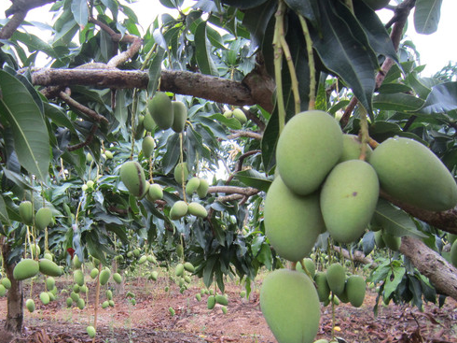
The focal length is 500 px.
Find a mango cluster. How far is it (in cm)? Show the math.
Pixel: (344, 183)
Edges: (266, 196), (445, 166)
Size in pixels = √((445 - 266)² + (196 - 166)²) = 181 px
Real size ≈ 19.7 cm
Depth = focal length × real size / size in pixels = 500 × 19.7 / 181 = 54.4 cm
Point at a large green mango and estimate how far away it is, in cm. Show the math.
Pixel: (414, 175)
Edges: (376, 148), (455, 205)
Size in pixels = √((455 - 376)² + (205 - 148)²) = 97 px
Real size ≈ 10.6 cm
Depth = focal length × real size / size in pixels = 500 × 10.6 / 97 = 54.6 cm
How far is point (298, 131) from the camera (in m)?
0.54
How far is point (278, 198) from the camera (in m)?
0.57
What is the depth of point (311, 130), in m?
0.54
